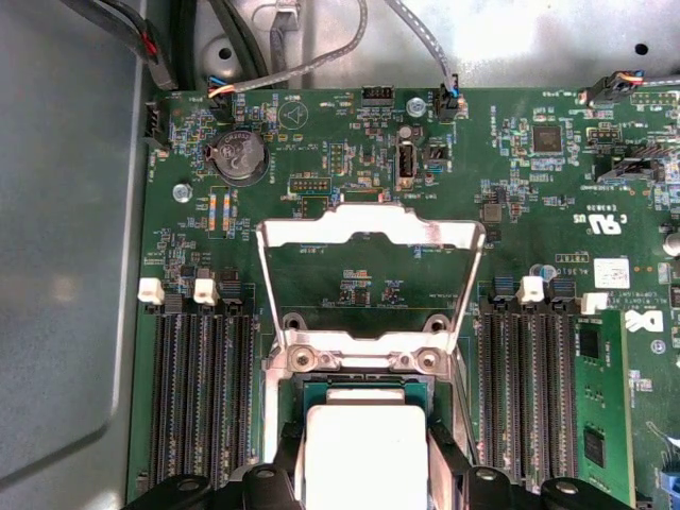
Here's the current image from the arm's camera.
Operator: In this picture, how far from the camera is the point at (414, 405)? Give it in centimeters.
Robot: approximately 15.1 cm
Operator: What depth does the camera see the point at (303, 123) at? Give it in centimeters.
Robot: approximately 17.2 cm
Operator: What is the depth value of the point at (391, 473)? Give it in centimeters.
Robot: approximately 14.6 cm
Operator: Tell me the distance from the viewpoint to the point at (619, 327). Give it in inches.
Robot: approximately 5.1 in
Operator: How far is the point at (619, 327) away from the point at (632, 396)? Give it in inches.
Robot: approximately 1.8 in
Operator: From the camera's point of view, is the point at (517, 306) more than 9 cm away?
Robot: yes
